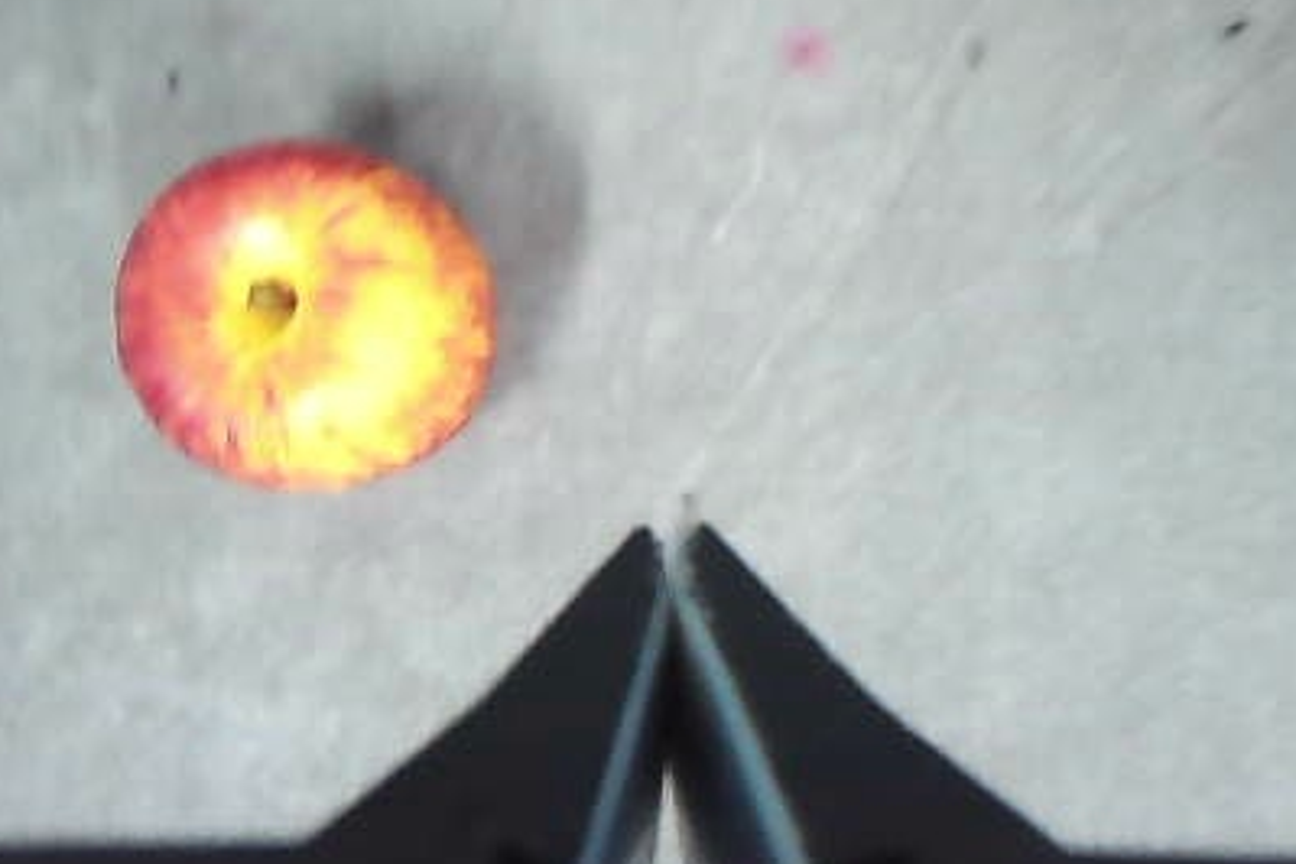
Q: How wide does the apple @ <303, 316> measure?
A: 77mm
